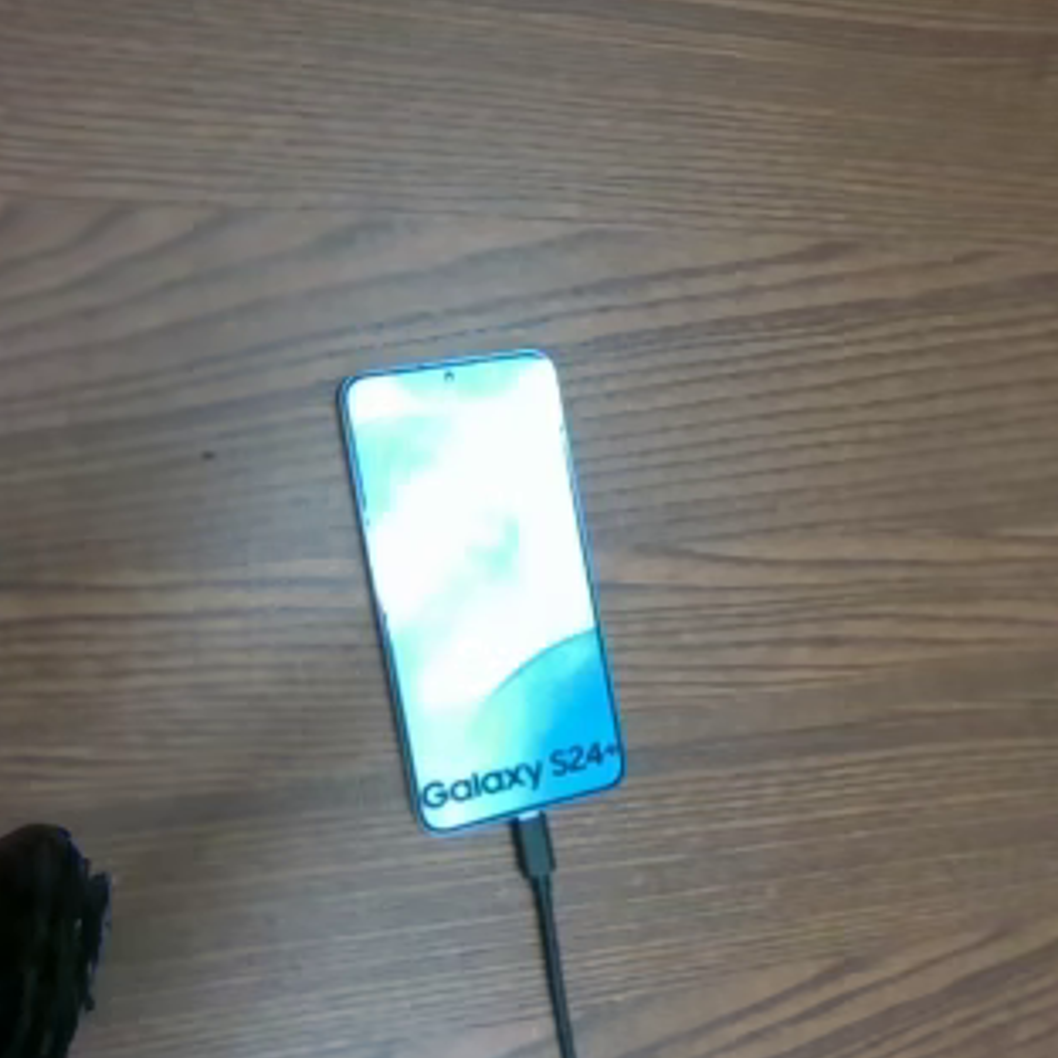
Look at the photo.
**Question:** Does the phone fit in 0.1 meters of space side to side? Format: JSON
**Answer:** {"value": true}

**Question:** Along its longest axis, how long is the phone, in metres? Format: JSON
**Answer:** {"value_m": 0.156}

